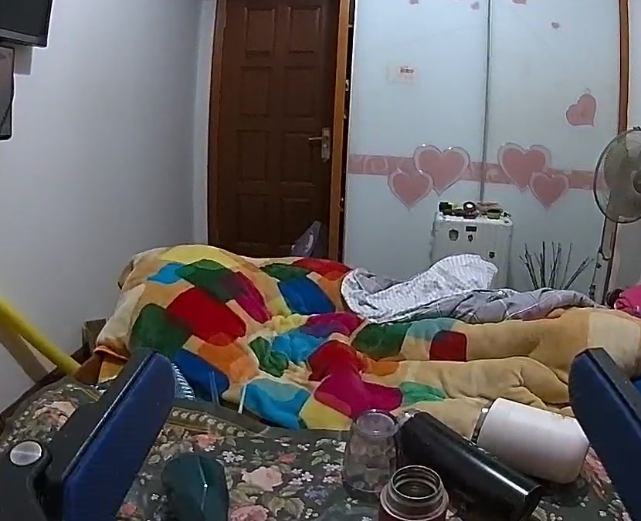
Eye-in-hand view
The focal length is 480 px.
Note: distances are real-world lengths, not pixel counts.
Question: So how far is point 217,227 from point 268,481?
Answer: 2778 mm

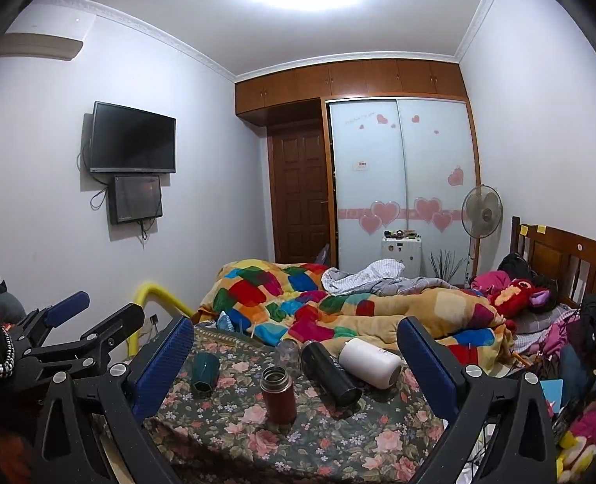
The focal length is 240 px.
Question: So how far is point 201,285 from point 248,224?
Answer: 1079 mm

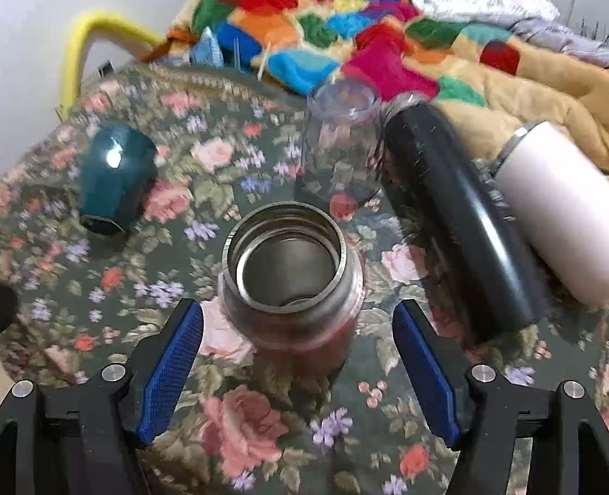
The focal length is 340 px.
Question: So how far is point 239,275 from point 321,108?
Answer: 151 mm

